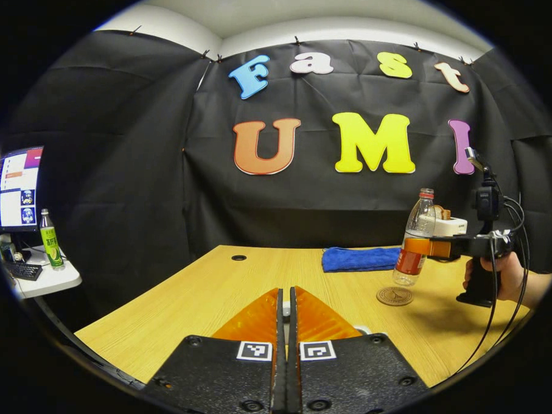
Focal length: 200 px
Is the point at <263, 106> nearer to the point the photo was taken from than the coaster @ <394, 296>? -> nope
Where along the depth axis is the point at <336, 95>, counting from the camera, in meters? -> 0.687 meters
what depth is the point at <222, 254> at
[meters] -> 0.646 meters
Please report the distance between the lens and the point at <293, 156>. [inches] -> 29.4 inches
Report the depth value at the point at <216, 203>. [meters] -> 0.817 meters
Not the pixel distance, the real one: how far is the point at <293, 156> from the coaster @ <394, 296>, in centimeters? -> 65.0 centimeters
